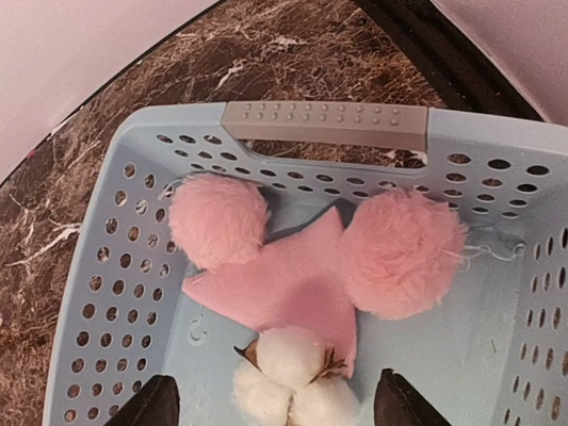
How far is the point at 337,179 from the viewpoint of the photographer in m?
0.166

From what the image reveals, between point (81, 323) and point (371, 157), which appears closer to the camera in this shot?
point (81, 323)

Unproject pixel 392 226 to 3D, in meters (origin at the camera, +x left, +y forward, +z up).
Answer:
(-0.045, 0.148, -0.006)

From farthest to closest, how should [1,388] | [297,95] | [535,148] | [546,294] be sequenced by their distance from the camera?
[1,388], [297,95], [546,294], [535,148]

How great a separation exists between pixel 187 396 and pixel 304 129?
0.172 meters

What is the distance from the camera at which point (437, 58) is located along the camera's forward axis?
227mm

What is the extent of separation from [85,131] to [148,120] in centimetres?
20.4

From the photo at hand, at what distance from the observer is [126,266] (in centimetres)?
18.1

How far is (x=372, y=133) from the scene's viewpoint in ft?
0.399

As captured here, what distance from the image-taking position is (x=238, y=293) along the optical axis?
197 mm

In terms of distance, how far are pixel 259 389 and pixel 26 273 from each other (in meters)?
0.273

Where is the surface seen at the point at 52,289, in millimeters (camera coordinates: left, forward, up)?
(204, 273, -68)

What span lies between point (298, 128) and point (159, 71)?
0.223 metres

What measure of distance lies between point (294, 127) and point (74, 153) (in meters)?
0.275

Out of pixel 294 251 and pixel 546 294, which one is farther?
pixel 294 251

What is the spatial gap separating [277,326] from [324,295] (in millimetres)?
30

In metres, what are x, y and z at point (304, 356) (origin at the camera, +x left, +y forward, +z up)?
(-0.010, 0.163, -0.068)

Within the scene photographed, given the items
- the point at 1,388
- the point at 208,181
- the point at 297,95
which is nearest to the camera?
the point at 208,181

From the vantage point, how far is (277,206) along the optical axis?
0.210m

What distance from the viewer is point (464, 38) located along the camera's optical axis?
0.249 meters

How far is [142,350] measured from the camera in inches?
7.65

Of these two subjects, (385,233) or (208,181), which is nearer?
(385,233)

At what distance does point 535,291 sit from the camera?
129 millimetres
